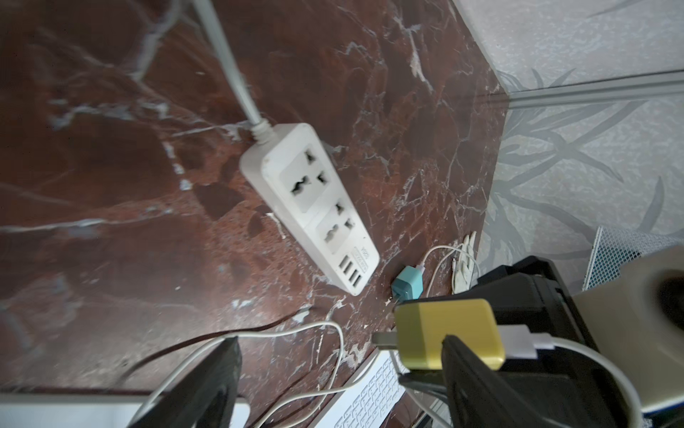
Operator: Someone wants to drag the teal adapter at pixel (407, 284) to the power strip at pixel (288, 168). Do they drag it right or left in the picture?
(a) left
(b) right
Robot: (a)
Operator: If the power strip stays put, which way does the yellow adapter at pixel (426, 321) go to reach it, right or left?
(a) right
(b) left
Robot: (b)
Operator: If the gripper were moved 210 mm forward, would its fingertips pass beyond the power strip?
(a) No
(b) Yes
Robot: (b)
Operator: Pick farther or closer: relative to the camera, which way must the teal adapter at pixel (407, 284) move to reach the yellow adapter at pixel (426, 321)?
(a) farther
(b) closer
Robot: (b)
